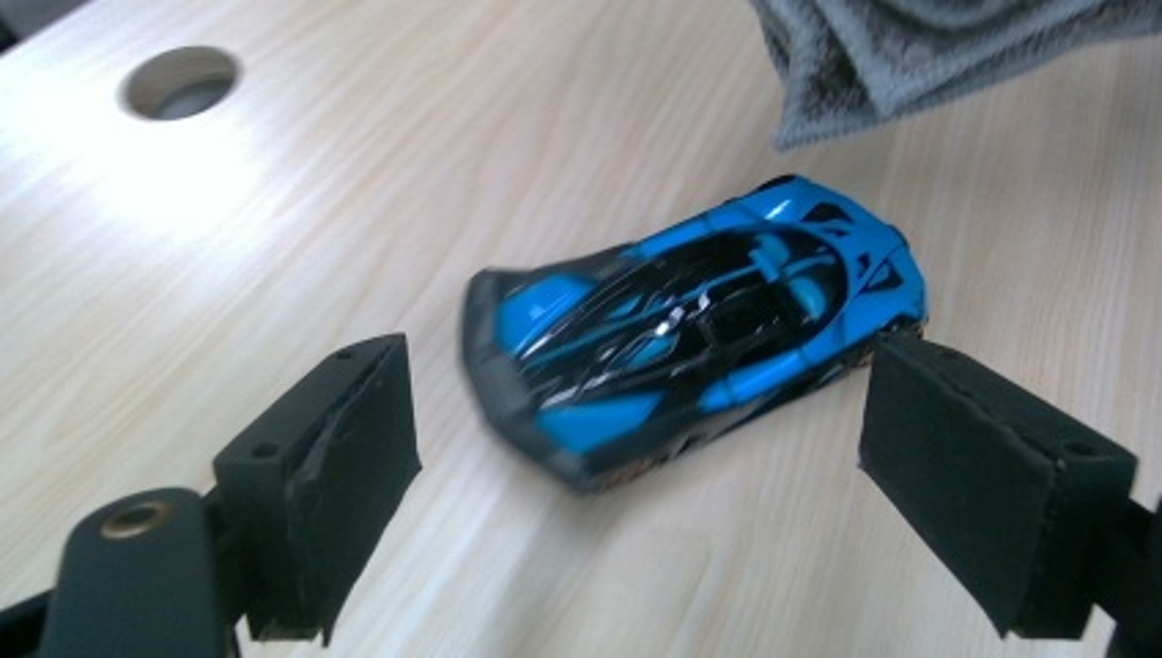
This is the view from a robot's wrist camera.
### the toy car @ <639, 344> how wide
It measures about 6.5 cm.

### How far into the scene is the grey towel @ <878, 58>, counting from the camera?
12.5 cm, roughly.

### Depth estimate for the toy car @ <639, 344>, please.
Close to 16.6 cm.

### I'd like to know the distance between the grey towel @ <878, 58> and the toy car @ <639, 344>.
~8.7 cm

